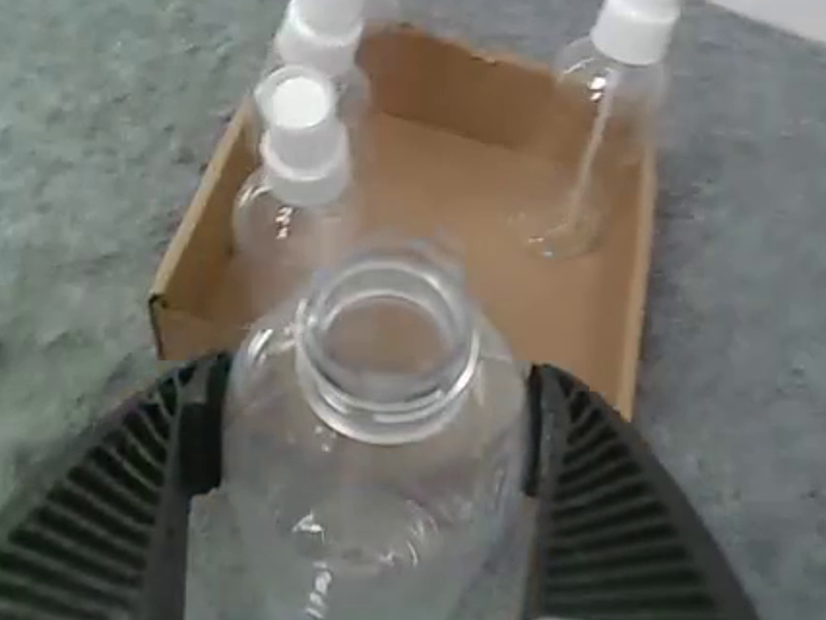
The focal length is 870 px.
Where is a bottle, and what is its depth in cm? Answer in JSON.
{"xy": [377, 436], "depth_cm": 11.5}
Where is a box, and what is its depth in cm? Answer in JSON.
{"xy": [464, 128], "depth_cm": 37.8}
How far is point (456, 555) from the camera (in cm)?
12.8
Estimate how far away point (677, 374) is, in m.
0.318
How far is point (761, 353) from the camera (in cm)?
32.4
